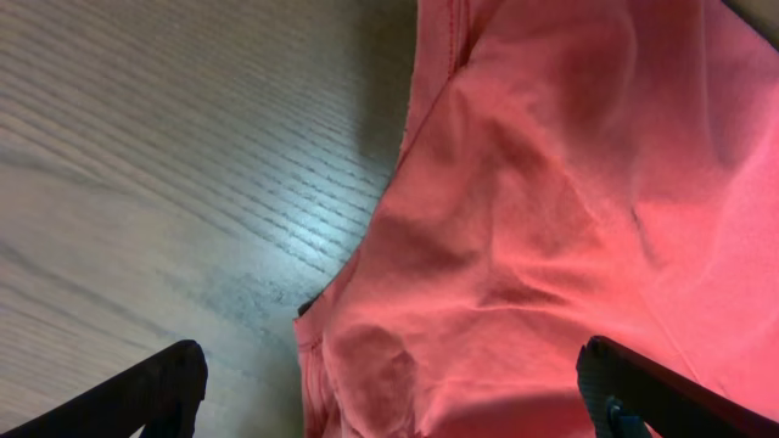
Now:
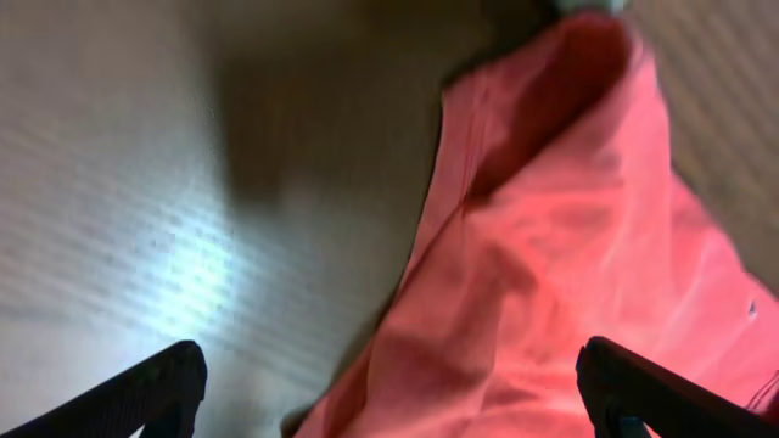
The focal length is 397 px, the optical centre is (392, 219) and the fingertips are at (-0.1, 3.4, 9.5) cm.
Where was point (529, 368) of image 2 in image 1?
[536, 257]
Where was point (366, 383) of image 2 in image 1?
[359, 261]
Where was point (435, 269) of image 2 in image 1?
[425, 147]
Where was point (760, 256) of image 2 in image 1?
out of view
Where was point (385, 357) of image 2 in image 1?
[375, 236]
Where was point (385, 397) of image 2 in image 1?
[370, 271]
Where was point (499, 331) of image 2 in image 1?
[496, 212]
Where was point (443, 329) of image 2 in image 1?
[436, 210]
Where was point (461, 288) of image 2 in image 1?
[455, 167]
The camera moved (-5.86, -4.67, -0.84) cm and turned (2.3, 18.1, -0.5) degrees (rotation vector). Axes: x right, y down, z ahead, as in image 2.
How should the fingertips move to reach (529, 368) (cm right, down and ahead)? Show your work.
Same point in image 1: (536, 257)
Lens distortion: small
Without the rotation = (536, 257) rotated by (-2.3, -18.1, 0.5) degrees = (405, 271)
Parallax in x = 405 - 529 = -124 px
Pixels from centre = 405 - 392 = 13 px
Depth = (focal length · move right - pixels from centre · move ahead) / parallax = (397 · (-5.86) - 13 · (-0.84)) / (-124) = (-2326.42 - (-10.92)) / (-124) = -2315.5 / (-124) = 18.7 cm
Right of the camera = (x - centre x) · depth / focal length = (529 - 392) · 18.7 / 397 = 6.5 cm
Down from the camera = (y - centre y) · depth / focal length = (368 - 219) · 18.7 / 397 = 7.0 cm
From the fingertips = (right, down, depth) - fingertips = (6.5, 7.0, 18.7) - (-0.1, 3.4, 9.5) = (6.6, 3.6, 9.2) cm
Between the fingers? no
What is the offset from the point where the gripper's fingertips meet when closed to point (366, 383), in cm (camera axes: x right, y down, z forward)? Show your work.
Same point in image 1: (359, 261)
Lens distortion: small
Without the rotation = (359, 261) rotated by (-2.3, -18.1, 0.5) degrees = (224, 281)
Parallax in x = 224 - 366 = -142 px
Pixels from centre = 224 - 392 = -168 px
Depth = (focal length · move right - pixels from centre · move ahead) / parallax = (397 · (-5.86) - (-168) · (-0.84)) / (-142) = (-2326.42 - 141.12) / (-142) = -2467.54 / (-142) = 17.4 cm
Right of the camera = (x - centre x) · depth / focal length = (366 - 392) · 17.4 / 397 = -1.1 cm
Down from the camera = (y - centre y) · depth / focal length = (383 - 219) · 17.4 / 397 = 7.2 cm
From the fingertips = (right, down, depth) - fingertips = (-1.1, 7.2, 17.4) - (-0.1, 3.4, 9.5) = (-1.0, 3.8, 7.9) cm
Between the fingers? no
